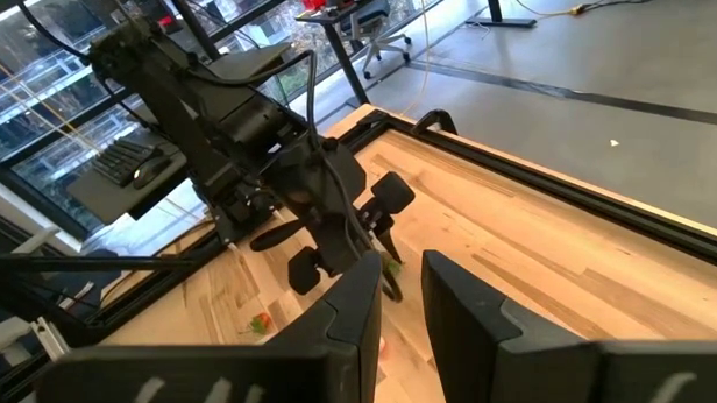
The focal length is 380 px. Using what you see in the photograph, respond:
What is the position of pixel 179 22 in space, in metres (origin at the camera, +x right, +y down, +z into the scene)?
(-0.544, -0.545, 1.162)

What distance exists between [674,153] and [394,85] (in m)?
2.077

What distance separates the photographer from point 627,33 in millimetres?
2242

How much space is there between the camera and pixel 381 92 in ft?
10.337

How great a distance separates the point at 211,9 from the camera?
321.2 centimetres

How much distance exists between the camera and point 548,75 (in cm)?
228.0

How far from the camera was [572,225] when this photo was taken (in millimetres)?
466

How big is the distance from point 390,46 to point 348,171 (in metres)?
3.452

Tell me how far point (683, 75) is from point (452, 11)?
7.331ft

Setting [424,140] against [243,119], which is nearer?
[243,119]

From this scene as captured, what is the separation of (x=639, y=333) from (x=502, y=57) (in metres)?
2.728

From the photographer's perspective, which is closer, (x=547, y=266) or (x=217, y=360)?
(x=217, y=360)

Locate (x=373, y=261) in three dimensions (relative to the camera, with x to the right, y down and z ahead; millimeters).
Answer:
(4, 15, 97)

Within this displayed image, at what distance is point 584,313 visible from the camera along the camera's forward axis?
384mm

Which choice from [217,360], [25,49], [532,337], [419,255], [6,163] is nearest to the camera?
[217,360]

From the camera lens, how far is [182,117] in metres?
0.594

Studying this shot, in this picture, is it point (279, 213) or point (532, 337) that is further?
point (279, 213)

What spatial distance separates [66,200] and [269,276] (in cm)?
369.8

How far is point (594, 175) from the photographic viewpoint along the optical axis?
158.6 centimetres

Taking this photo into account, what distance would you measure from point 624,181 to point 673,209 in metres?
0.217

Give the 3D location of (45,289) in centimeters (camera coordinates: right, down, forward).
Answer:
(-54.7, 15.4, 67.2)

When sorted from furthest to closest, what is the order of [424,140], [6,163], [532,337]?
[6,163], [424,140], [532,337]

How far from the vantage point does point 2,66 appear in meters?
2.942
